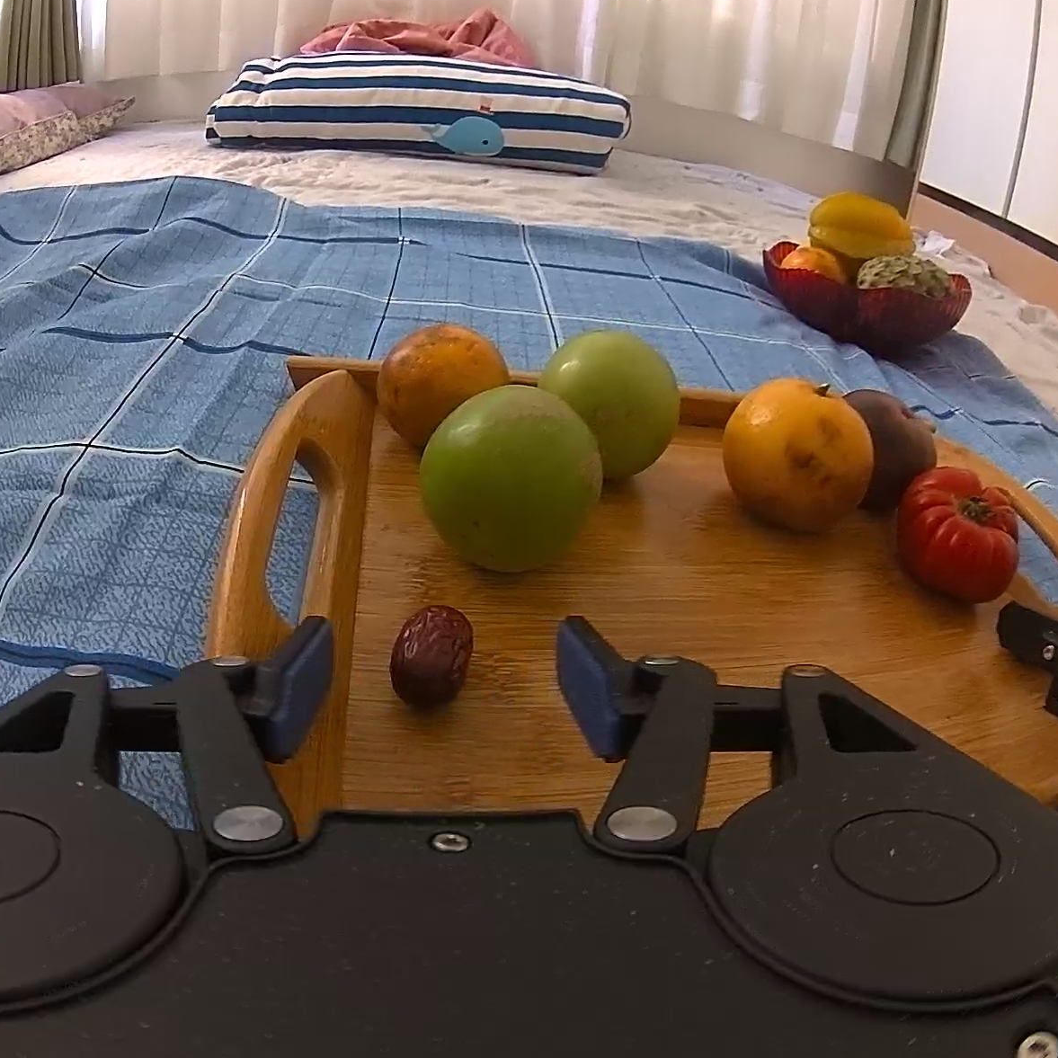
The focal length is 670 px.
Prompt: How far should the jaws open to grab the small wrinkled dark red date in millimeters? Roughly is fine.
Response: 20 millimetres

Prompt: How long is the small wrinkled dark red date in actual size in millimeters? Roughly is fine.
Response: 29 millimetres

Prompt: From the camera, how far is the red ribbed tomato in millimeters? Roughly is fine.
Response: 211 millimetres

Prompt: The wooden tray — depth in millimeters? Roughly is fine.
Response: 231 millimetres

